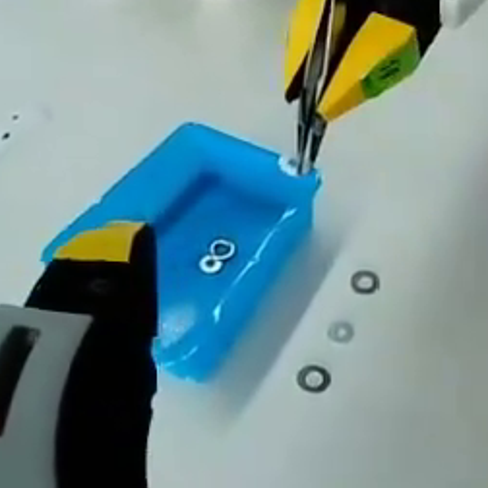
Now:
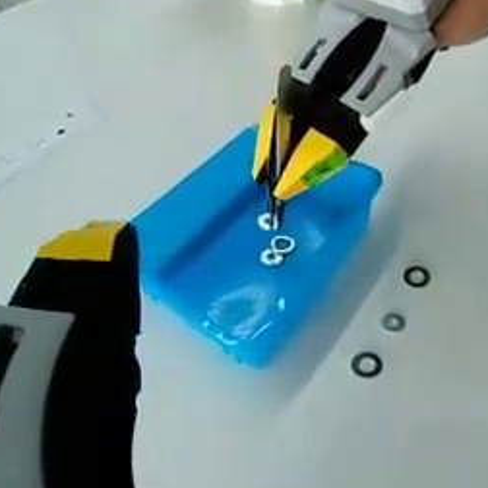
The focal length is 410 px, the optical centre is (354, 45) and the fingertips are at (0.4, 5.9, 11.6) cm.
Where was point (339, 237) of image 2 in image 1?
[276, 244]
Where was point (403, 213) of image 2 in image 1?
[351, 215]
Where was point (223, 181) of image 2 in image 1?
[162, 181]
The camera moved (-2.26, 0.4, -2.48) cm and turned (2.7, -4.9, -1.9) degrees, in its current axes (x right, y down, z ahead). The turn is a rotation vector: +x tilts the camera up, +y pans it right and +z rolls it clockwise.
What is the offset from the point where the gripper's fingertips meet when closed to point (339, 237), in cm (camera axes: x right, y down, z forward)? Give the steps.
Same point in image 1: (276, 244)
Lens distortion: too large to triangulate
Depth by eye ≈ 24.5 cm
Right of the camera ≈ -1.0 cm
Down from the camera ≈ 12.4 cm
Offset = (right, down, depth) - fingertips = (-1.0, 12.4, 24.5) - (0.4, 5.9, 11.6) = (-1.4, 6.5, 12.9) cm
Between the fingers? no
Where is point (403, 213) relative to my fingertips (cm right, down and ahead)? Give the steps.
Same point in image 1: (351, 215)
Lens distortion: too large to triangulate
Depth by eye ≈ 31.6 cm
Right of the camera ≈ 4.0 cm
Down from the camera ≈ 13.8 cm
Offset = (right, down, depth) - fingertips = (4.0, 13.8, 31.6) - (0.4, 5.9, 11.6) = (3.6, 7.9, 20.0) cm
Between the fingers? no
